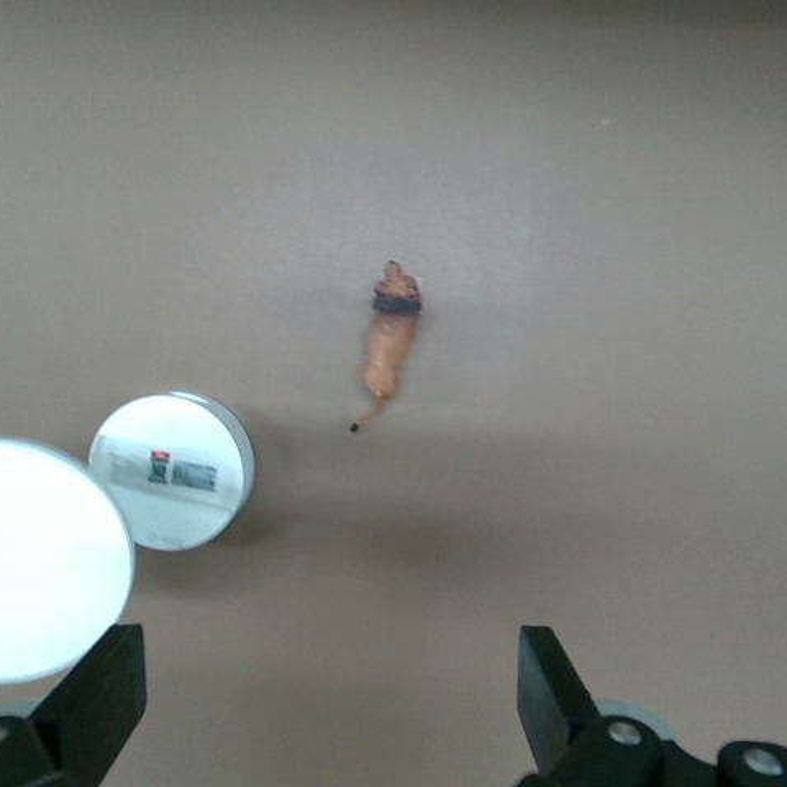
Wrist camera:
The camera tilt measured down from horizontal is 84°.
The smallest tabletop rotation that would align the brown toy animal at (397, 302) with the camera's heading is 12°.
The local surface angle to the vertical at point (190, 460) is 83°.
